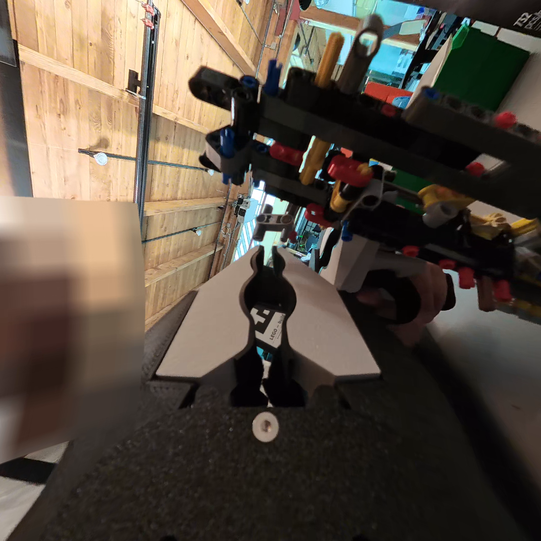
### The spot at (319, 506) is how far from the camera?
~3.9 cm

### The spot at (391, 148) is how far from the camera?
~8.2 cm

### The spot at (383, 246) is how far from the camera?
~13.3 cm

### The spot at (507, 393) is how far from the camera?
~16.2 cm

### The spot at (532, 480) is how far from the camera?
~12.9 cm

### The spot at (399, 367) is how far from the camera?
~6.6 cm

